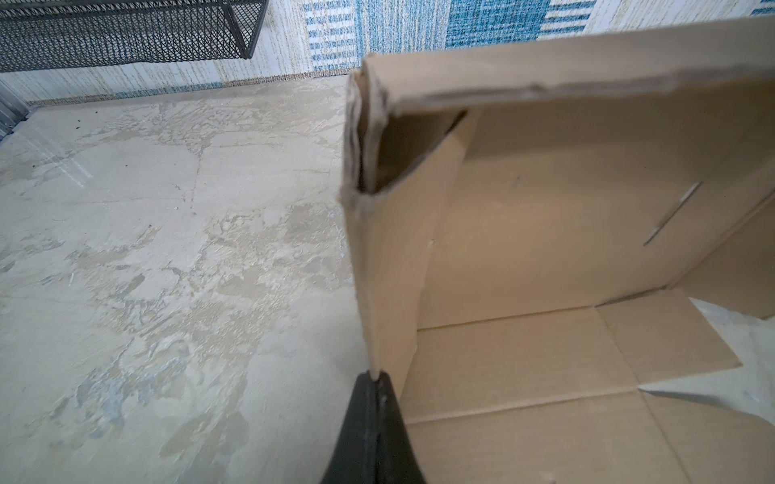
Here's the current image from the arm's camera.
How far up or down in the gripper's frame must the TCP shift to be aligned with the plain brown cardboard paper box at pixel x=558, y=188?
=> up by 5.4 centimetres
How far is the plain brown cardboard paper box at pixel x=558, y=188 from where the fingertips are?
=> 10.2 centimetres
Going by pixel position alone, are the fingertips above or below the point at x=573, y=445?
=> above
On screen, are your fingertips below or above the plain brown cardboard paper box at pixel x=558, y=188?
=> below
